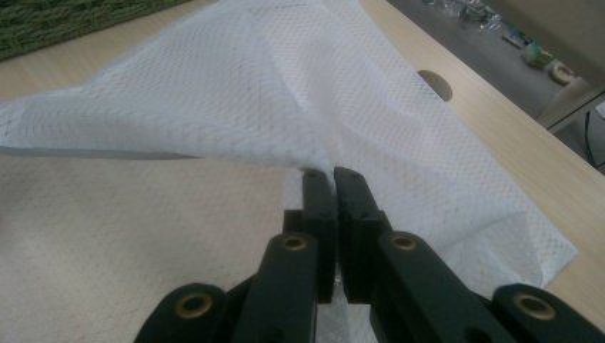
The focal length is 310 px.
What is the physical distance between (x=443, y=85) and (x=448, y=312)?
0.361m

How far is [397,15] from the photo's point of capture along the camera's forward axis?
408mm

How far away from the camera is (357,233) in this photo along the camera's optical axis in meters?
0.077

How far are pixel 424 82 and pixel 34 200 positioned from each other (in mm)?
359

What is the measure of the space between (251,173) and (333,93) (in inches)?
4.51

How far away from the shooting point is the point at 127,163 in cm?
21.4

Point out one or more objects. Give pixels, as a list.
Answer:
- white bag [298, 92]

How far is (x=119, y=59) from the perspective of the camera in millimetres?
251

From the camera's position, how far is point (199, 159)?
0.752 ft

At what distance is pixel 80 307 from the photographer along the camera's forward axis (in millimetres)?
169

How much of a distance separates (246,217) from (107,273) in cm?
8.8

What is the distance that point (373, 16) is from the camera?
1.286 feet

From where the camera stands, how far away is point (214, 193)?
0.724 ft

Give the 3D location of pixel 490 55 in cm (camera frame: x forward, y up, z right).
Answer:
(164.9, 62.1, 100.8)

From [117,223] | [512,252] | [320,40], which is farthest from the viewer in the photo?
[320,40]

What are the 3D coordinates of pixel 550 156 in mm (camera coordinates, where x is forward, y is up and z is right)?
(346, 16, 279)

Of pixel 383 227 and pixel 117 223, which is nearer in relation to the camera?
pixel 383 227

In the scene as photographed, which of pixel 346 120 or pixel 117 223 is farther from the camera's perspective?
pixel 346 120
